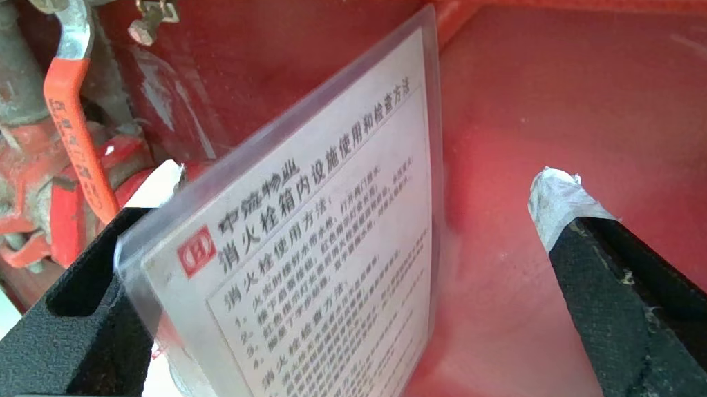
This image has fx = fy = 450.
depth from camera for point (687, 39)
Answer: 6.2 inches
How far into the scene is point (267, 63), counting from the camera?
Answer: 10.2 inches
Which is the more distant of point (305, 66) and point (641, 112)?
Answer: point (305, 66)
